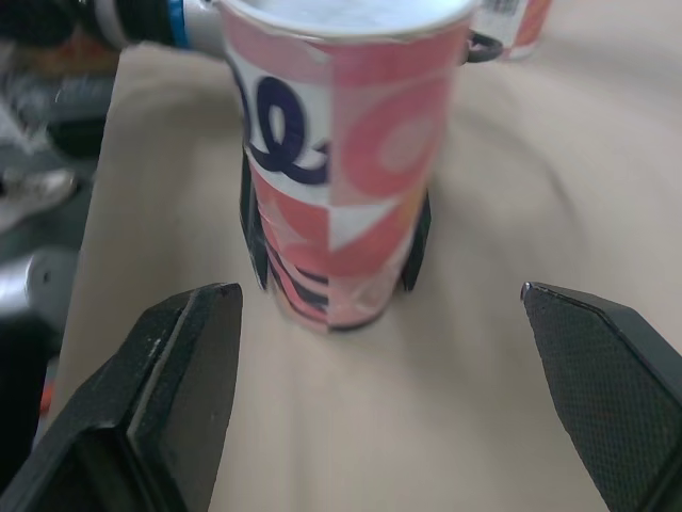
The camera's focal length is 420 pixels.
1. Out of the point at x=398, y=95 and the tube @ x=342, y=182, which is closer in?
the point at x=398, y=95
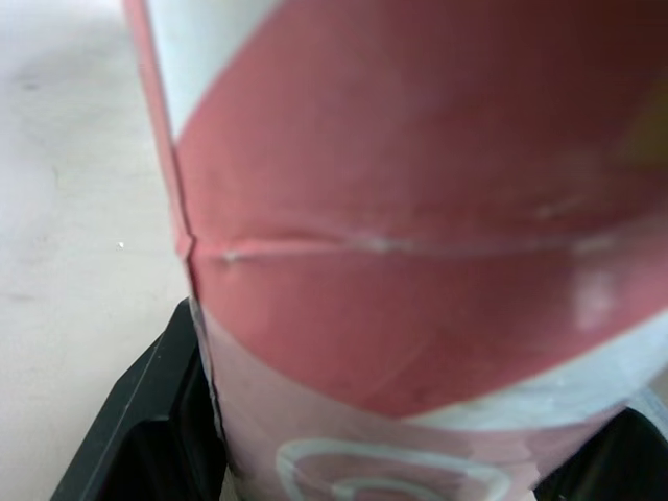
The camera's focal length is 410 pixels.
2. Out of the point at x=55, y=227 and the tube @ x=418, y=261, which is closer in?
the tube @ x=418, y=261
